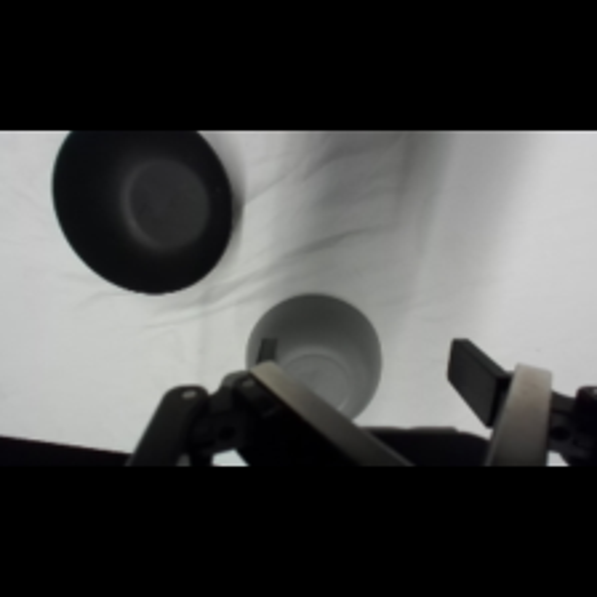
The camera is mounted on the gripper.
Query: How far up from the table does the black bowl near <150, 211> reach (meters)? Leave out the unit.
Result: 0.053
